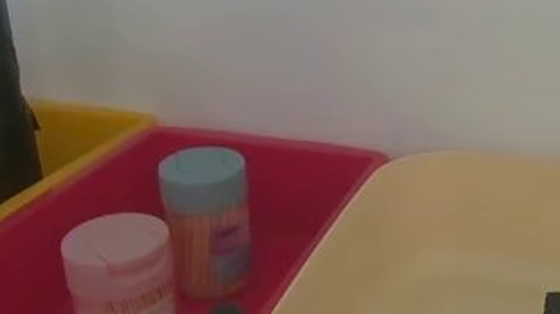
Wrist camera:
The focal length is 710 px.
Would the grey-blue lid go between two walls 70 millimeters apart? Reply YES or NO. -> YES.
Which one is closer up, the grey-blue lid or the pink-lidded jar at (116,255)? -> pink-lidded jar
